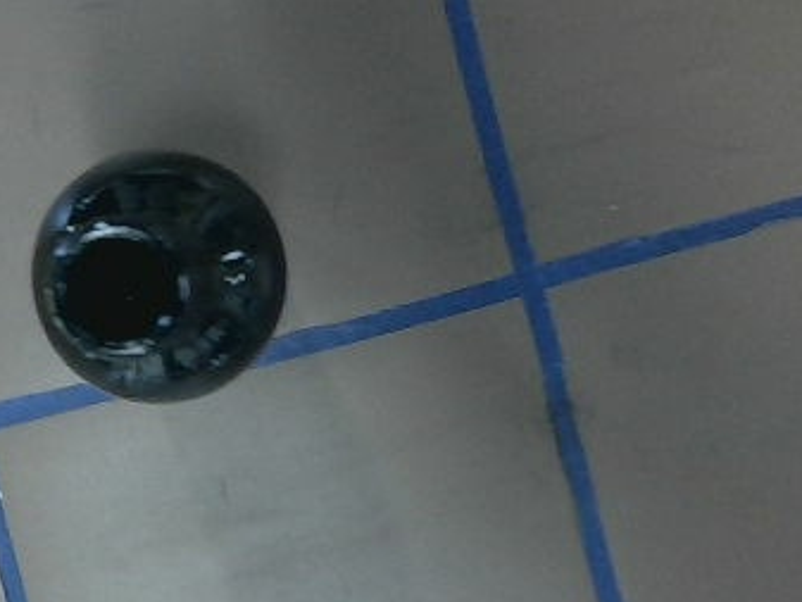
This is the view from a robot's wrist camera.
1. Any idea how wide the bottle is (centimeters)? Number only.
8.2
